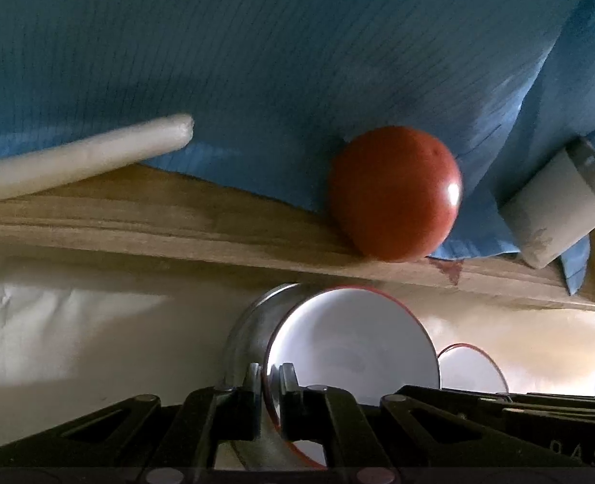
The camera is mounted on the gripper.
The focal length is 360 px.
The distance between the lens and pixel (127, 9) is 12.5 centimeters.
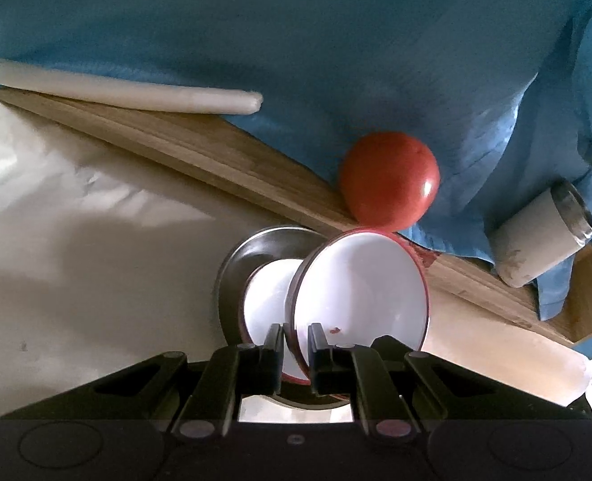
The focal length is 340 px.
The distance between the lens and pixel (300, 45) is 21.2 centimeters.
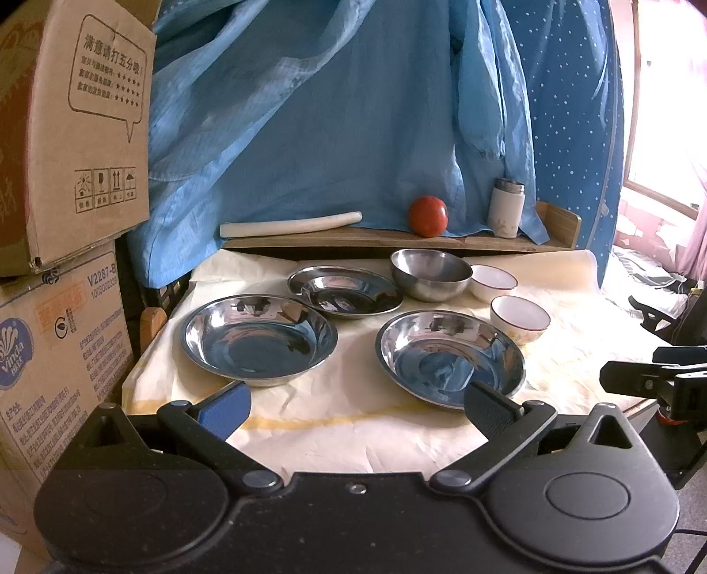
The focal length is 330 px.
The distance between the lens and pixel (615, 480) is 4.6 centimeters.
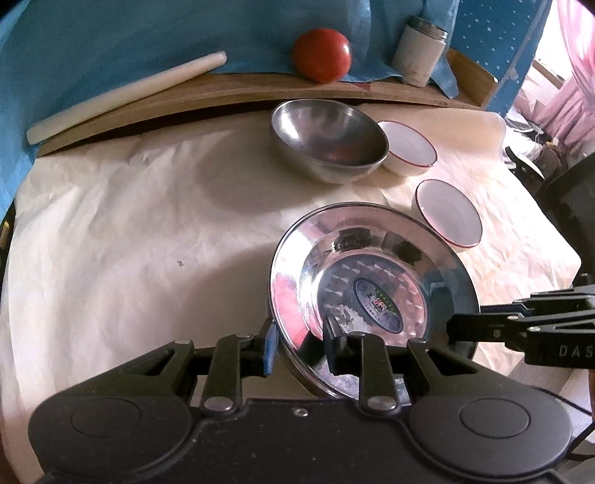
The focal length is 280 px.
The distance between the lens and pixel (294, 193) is 26.8 centimeters.
